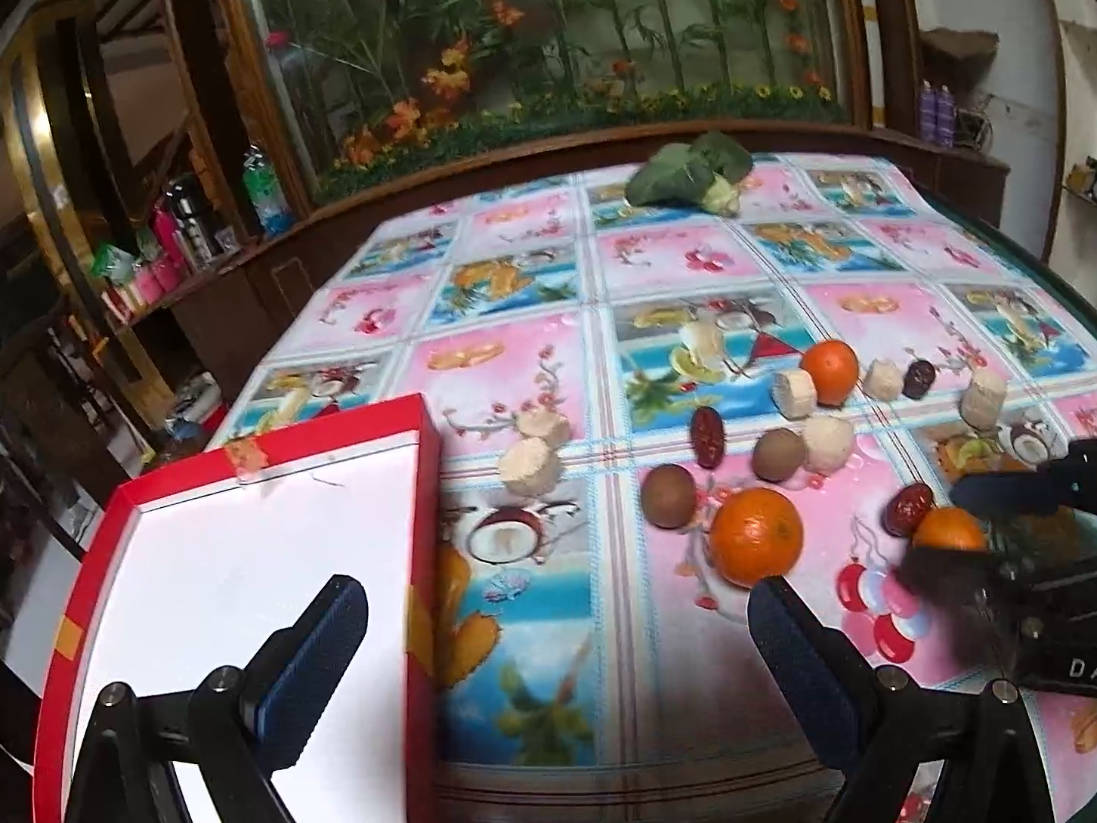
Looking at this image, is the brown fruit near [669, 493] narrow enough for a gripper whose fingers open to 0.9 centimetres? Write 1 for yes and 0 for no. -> 0
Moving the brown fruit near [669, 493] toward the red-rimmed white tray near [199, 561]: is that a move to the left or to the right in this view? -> Left.
